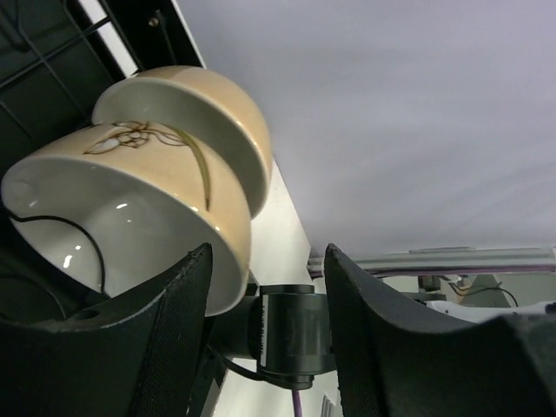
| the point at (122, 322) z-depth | 0.067 m |
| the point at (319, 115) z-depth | 0.489 m |
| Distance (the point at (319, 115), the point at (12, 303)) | 0.414 m |
